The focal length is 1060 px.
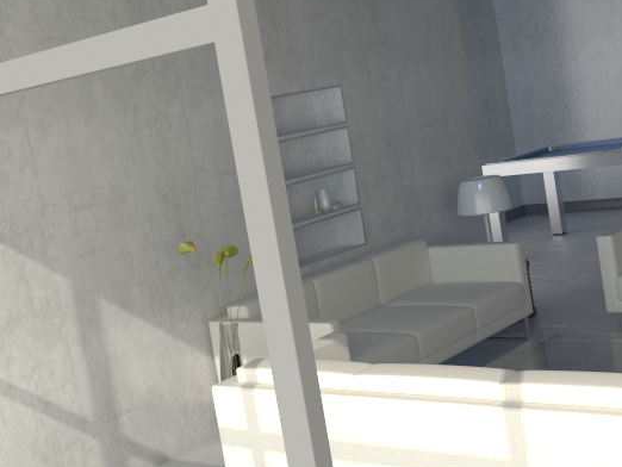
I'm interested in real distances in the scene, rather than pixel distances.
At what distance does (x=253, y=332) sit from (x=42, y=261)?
1139 mm

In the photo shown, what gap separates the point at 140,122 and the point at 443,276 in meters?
2.37

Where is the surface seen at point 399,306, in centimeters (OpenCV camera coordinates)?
(50, 41, 608)

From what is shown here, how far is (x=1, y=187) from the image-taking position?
4.50 meters

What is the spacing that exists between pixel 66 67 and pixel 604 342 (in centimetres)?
430

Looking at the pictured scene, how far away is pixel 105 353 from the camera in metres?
4.91

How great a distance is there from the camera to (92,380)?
4.84 metres

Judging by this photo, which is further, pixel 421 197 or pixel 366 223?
pixel 421 197

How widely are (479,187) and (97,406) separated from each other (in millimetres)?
3062

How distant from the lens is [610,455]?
123 inches

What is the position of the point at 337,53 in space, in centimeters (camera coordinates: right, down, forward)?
(16, -109, 643)

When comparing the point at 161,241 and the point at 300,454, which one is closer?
the point at 300,454

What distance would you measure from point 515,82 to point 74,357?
25.0 feet

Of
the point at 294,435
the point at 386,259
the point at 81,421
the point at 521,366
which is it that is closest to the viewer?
the point at 294,435

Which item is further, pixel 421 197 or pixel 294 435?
pixel 421 197

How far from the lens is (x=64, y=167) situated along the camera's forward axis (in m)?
4.78

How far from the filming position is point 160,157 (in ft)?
17.2

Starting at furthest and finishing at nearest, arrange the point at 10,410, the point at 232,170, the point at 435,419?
1. the point at 232,170
2. the point at 10,410
3. the point at 435,419

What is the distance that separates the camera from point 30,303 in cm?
459

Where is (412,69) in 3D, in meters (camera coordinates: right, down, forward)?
(0.67, -1.08, 7.05)

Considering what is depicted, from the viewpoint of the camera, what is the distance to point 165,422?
5.18 m

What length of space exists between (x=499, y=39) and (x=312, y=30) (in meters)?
5.52

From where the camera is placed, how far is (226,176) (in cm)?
562
